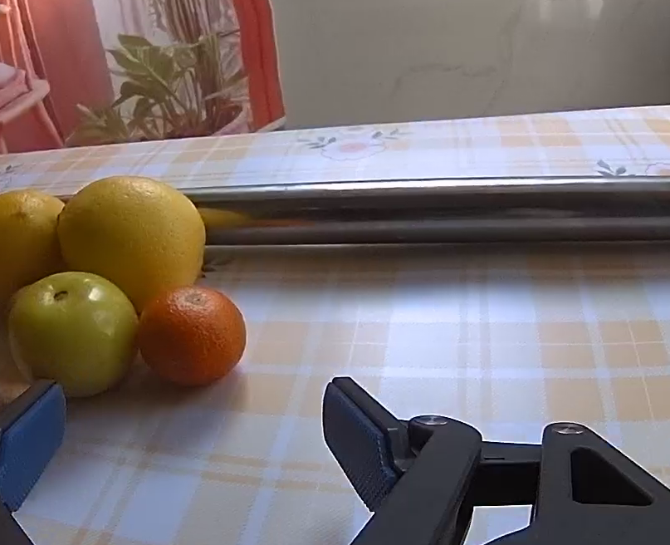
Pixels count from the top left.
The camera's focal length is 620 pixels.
pixel (497, 270) depth ... 25.2 centimetres.
lens-to-pixel (440, 98) distance ... 133.4 centimetres.
pixel (462, 223) depth (from camera) ... 25.8 centimetres.
pixel (630, 283) vs pixel (183, 423) nearer camera ... Pixel (183, 423).
straight-line distance pixel (630, 283) to pixel (497, 270) ... 5.8 centimetres.
direct distance pixel (462, 223)–pixel (92, 431) ... 16.8 centimetres.
